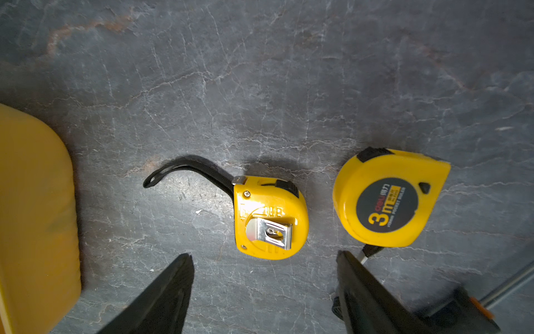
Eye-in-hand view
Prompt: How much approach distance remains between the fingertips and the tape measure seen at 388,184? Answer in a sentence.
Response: Depth-wise, along the approach, the tape measure seen at 388,184 lies in front of the fingers by 3.1 centimetres.

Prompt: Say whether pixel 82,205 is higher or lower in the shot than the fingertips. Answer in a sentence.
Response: Pixel 82,205 is higher in the shot.

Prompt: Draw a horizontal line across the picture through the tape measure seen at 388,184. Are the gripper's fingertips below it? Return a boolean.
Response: True.

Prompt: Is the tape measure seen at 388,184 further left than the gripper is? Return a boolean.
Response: false

